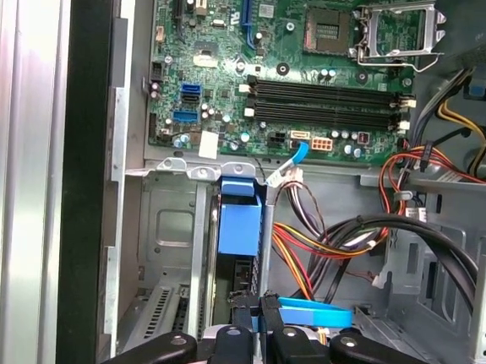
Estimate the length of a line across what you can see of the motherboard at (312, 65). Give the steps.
Physical span ≈ 24.8 cm
Endpoints: (152, 54), (413, 73)
Apparent span = √((413 - 152)² + (73 - 54)²) = 262 px
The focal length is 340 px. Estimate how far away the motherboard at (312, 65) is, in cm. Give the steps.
Depth = focal length · physical span / apparent span = 340 · 24.8 / 262 = 32.2 cm
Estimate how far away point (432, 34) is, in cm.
29.1
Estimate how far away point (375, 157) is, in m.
0.32
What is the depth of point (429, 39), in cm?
29.2
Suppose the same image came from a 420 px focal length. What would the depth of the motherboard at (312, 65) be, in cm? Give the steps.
Depth = focal length · physical span / apparent span = 420 · 24.8 / 262 = 39.8 cm
